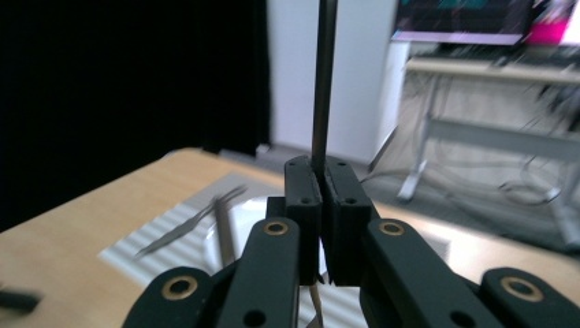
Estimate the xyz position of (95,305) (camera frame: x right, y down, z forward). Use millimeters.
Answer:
(-238, 174, 362)

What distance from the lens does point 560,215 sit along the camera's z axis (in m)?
1.499

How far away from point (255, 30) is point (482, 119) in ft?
7.658

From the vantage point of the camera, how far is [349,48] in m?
1.713

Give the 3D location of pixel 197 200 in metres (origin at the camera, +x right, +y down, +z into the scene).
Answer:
(-0.174, 0.068, 0.567)

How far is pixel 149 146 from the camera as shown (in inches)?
50.87

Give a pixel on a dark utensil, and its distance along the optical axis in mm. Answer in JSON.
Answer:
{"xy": [323, 75], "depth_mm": 91}

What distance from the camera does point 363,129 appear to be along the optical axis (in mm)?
1888

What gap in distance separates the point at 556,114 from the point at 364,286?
154.45 inches

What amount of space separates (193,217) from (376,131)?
5.210 feet

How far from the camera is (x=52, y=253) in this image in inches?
17.36

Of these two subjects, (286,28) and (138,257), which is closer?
(138,257)

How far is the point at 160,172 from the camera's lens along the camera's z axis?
0.664m

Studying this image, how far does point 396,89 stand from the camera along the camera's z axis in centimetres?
213.3

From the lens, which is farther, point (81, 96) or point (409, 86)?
point (409, 86)

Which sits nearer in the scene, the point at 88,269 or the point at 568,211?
the point at 88,269

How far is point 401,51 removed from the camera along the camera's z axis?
76.97 inches

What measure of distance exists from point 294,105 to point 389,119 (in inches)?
27.69
